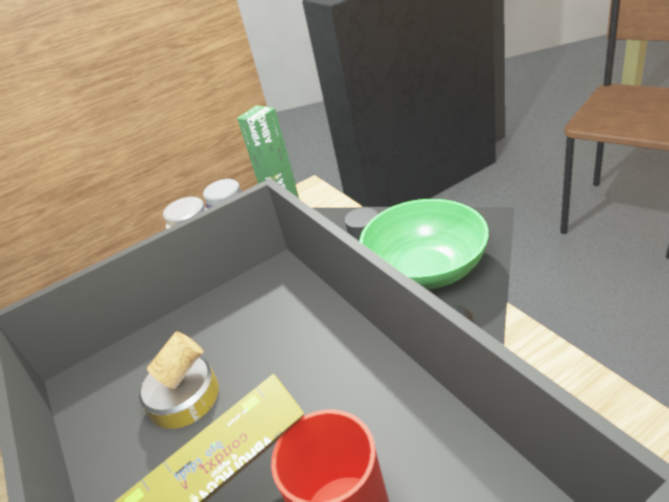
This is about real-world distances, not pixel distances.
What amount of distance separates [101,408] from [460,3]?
2.074 meters

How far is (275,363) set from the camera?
2.170ft

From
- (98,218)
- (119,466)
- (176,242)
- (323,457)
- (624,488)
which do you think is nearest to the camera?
(624,488)

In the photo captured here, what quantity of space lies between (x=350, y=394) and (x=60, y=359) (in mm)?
393

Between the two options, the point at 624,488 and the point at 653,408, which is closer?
the point at 624,488

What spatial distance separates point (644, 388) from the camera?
5.222ft

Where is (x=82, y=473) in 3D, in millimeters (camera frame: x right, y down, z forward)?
(-273, 240, 590)

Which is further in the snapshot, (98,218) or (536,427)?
(98,218)

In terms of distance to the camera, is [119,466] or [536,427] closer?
[536,427]

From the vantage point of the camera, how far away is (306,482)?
1.632 ft

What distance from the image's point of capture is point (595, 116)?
1.963 metres

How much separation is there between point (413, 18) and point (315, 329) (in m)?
1.743

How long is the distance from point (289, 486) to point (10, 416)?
0.276 metres

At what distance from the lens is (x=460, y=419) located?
552 mm

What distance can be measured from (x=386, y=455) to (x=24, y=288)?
77.6 centimetres

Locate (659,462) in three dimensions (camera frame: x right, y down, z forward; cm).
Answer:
(21.7, 14.2, 36.5)

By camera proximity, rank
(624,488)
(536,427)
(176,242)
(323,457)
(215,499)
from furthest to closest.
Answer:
(176,242), (215,499), (323,457), (536,427), (624,488)

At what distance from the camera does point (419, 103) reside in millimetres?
2288

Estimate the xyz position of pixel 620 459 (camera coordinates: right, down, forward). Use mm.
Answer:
(202, 147, 386)

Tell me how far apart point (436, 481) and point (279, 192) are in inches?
16.38

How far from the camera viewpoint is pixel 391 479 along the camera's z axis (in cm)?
51.6

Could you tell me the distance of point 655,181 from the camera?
2350 mm

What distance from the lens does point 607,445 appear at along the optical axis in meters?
0.390
